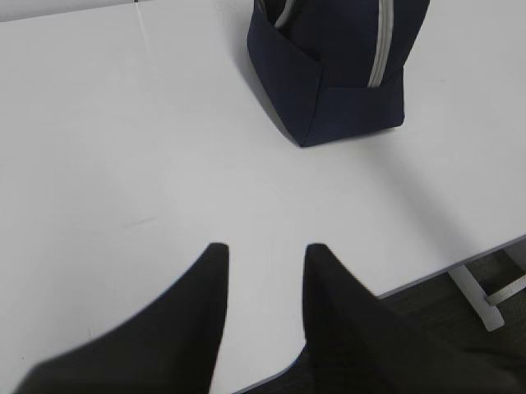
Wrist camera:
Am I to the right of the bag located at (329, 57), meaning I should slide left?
No

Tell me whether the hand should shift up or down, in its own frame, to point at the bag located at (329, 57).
Up

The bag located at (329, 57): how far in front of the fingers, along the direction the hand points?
Approximately 32.9 cm

